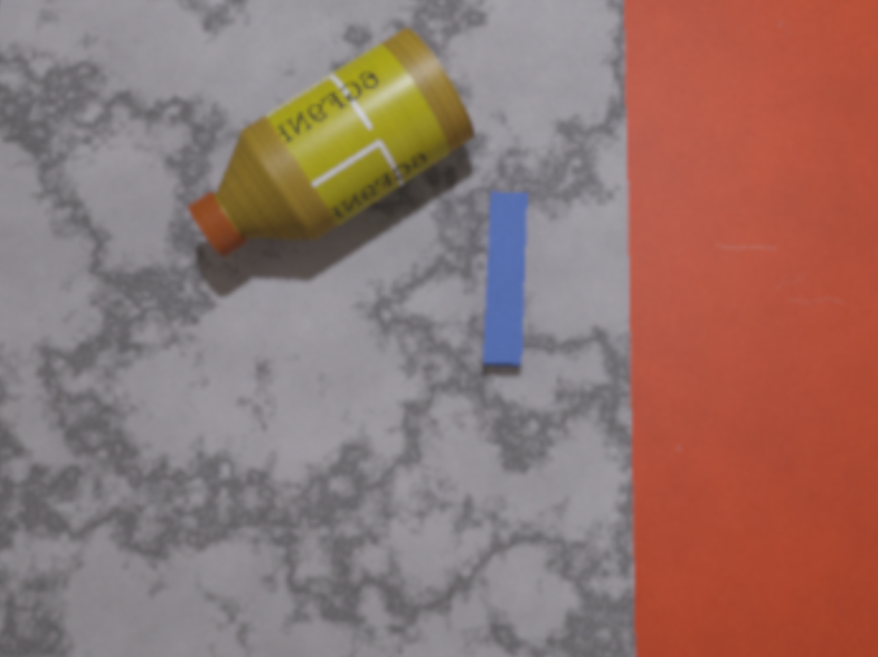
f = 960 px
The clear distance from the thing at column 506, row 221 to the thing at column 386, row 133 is 2.7 cm.
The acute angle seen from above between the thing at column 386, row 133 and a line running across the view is 34°.
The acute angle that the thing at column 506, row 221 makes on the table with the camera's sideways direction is 87°.
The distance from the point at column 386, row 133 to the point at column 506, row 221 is 7.7 cm.
